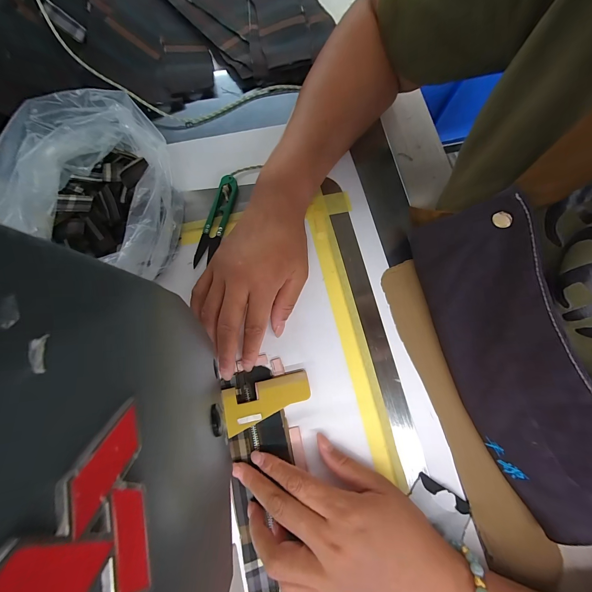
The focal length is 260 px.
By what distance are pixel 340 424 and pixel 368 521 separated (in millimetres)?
70

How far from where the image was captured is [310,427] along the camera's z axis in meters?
0.244

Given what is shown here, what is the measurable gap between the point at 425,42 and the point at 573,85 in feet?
0.419

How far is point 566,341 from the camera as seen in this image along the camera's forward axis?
0.153 meters

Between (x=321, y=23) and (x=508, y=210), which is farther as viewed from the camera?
(x=321, y=23)

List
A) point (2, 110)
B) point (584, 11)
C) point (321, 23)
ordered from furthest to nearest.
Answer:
point (321, 23), point (2, 110), point (584, 11)

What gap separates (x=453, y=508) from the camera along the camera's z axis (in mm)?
227

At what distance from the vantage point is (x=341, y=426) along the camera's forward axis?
0.243m

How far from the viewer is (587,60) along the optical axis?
14.2 cm

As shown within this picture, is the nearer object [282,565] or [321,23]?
[282,565]

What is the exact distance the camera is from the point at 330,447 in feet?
0.762

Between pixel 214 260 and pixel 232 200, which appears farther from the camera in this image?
pixel 232 200

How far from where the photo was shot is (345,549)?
0.589 ft

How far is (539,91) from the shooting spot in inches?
6.34

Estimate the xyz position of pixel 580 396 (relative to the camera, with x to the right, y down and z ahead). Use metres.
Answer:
(0.166, 0.059, 0.154)

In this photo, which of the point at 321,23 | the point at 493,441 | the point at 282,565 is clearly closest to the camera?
the point at 282,565

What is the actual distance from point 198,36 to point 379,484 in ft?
1.808

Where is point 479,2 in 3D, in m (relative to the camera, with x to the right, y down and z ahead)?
(0.126, -0.202, 0.182)

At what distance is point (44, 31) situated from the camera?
269 millimetres

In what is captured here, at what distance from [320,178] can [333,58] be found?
11.0 cm

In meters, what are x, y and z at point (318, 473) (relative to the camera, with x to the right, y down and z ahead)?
(0.020, 0.157, 0.234)

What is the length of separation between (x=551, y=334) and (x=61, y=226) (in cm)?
39.8

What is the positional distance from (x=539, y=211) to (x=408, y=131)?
213 millimetres
